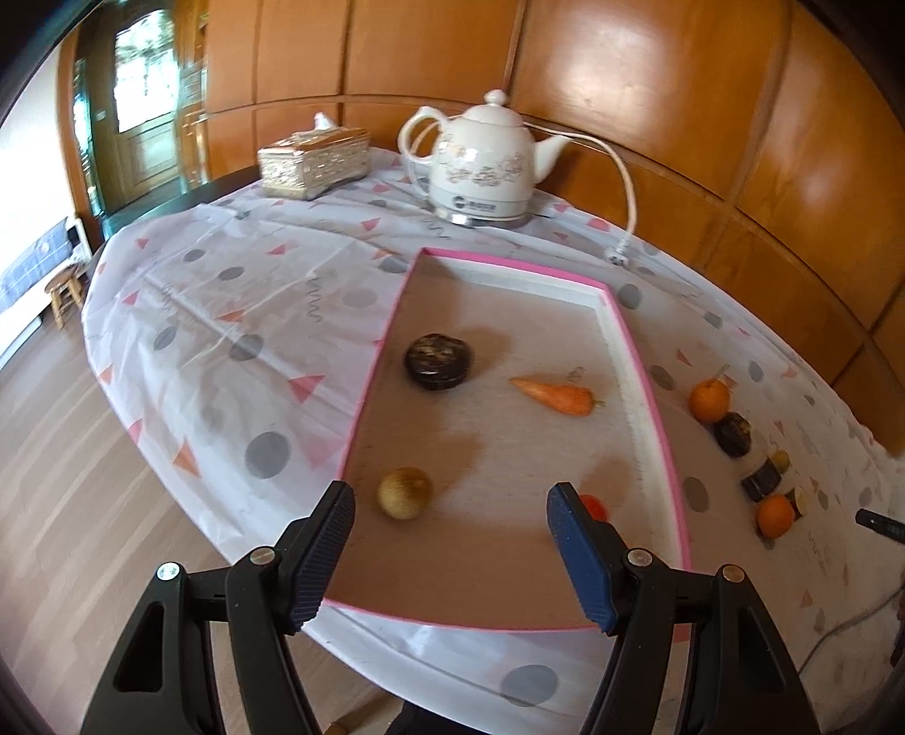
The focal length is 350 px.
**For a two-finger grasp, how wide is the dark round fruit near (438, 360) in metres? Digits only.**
0.042

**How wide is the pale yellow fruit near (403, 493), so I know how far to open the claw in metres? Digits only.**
0.026

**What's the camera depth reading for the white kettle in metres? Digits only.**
0.363

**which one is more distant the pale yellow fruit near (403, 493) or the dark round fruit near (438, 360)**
dark round fruit

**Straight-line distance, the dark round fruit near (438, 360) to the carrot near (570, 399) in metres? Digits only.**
0.091

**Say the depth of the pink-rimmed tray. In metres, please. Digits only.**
0.164

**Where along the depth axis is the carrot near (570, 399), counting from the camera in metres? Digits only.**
0.223

